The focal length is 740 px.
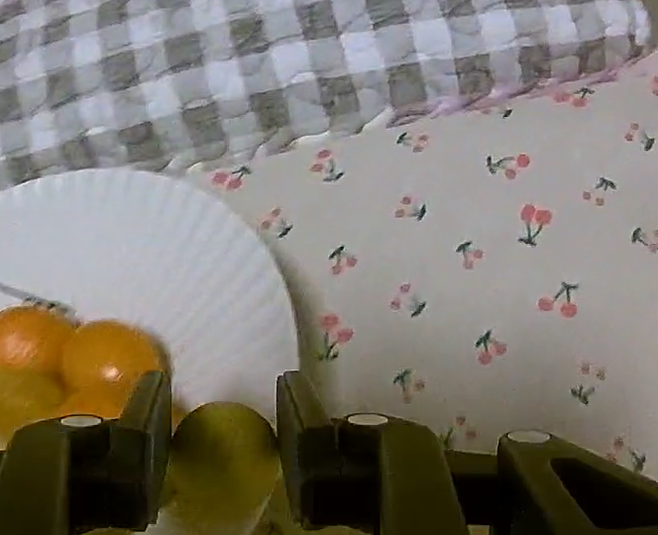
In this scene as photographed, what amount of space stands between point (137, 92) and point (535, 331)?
197mm

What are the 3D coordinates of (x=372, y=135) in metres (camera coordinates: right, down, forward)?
(0.019, -0.056, 0.311)

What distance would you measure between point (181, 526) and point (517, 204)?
17.0cm

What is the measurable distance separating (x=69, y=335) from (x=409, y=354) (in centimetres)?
11.7

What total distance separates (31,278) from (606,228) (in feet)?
0.73

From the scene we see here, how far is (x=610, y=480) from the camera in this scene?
8.3cm

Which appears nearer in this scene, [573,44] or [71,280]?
[71,280]

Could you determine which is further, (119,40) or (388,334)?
(119,40)

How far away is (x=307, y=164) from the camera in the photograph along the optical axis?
31.1cm

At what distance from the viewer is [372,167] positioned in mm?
301

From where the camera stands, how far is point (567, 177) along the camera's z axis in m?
0.28

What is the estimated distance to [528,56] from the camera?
1.011ft

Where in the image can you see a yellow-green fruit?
[223, 452]

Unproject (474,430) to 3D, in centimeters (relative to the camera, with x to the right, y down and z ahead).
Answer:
(4.7, 5.2, 22.9)

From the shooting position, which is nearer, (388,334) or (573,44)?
(388,334)

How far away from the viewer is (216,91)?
1.025 feet

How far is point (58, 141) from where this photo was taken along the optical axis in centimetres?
31.9

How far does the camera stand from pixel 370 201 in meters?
0.29
